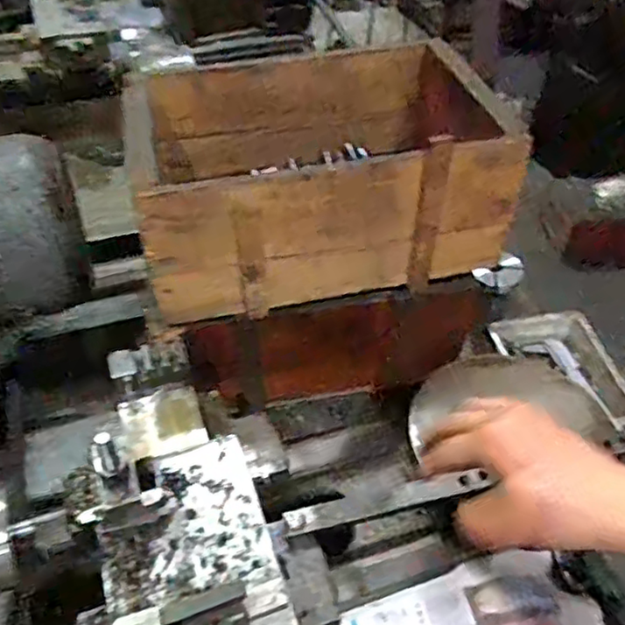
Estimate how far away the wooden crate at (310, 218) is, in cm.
66.6
